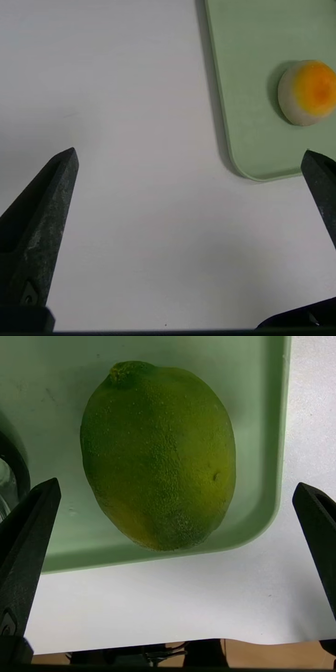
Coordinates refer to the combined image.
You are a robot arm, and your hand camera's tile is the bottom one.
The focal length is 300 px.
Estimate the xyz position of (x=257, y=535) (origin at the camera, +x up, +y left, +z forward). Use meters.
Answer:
(-0.020, -0.056, 0.193)

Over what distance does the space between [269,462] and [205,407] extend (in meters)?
0.078

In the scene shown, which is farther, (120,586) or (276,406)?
(120,586)

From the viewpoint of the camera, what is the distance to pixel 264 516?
0.190 m

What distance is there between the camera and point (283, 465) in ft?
0.578

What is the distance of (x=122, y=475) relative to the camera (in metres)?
0.104

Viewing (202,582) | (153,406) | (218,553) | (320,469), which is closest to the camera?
(153,406)

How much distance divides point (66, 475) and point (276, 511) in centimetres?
12.5

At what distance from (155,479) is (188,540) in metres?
0.032

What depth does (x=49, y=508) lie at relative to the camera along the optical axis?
10.5cm

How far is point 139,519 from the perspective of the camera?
0.368 ft

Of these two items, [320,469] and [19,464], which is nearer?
[19,464]

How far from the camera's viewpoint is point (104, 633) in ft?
0.934

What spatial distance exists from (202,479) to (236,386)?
66mm

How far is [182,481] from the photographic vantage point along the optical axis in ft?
0.340

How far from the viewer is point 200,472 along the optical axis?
10.5 centimetres

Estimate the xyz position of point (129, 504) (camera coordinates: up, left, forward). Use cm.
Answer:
(0.0, 1.4, 10.9)

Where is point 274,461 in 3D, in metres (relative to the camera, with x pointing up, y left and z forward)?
(0.023, -0.057, 0.167)

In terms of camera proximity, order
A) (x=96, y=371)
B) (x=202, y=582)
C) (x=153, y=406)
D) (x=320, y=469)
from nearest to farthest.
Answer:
1. (x=153, y=406)
2. (x=96, y=371)
3. (x=320, y=469)
4. (x=202, y=582)

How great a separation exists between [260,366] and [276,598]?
0.617 feet

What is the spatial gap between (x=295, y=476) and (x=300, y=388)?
5.1 centimetres

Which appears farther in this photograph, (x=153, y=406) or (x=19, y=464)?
(x=19, y=464)

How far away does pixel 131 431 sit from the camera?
3.93 inches
